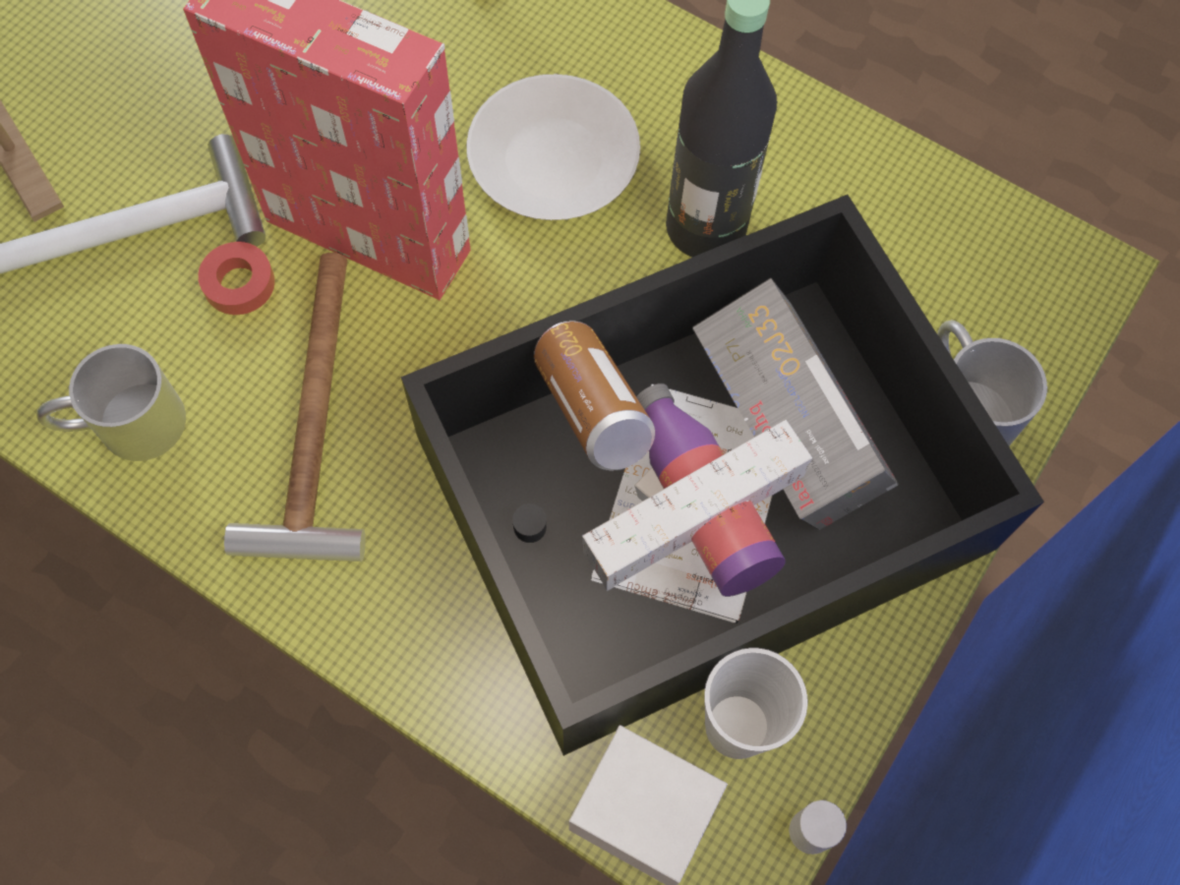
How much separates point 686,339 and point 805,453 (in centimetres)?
21.2

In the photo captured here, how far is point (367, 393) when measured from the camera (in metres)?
1.141

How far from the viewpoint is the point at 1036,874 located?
3.061 ft

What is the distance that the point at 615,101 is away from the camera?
4.052 ft

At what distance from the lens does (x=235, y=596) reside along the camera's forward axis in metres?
1.070

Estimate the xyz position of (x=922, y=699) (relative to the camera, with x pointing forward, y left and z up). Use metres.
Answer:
(1.993, -0.507, -0.392)

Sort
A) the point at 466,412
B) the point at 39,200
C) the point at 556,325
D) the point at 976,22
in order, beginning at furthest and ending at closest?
the point at 976,22 > the point at 39,200 > the point at 466,412 > the point at 556,325

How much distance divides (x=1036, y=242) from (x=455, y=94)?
567mm

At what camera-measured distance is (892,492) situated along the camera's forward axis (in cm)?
111.2

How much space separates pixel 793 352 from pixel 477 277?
30.6cm

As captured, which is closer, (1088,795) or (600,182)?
(1088,795)

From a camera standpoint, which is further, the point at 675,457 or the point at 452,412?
the point at 452,412

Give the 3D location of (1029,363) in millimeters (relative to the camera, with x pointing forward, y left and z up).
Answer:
(1080, -363, 65)

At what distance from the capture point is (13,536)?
81.34 inches

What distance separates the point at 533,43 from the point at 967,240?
1.512 feet

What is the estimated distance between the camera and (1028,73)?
244.4 centimetres

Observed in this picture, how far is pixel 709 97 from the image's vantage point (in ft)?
3.312
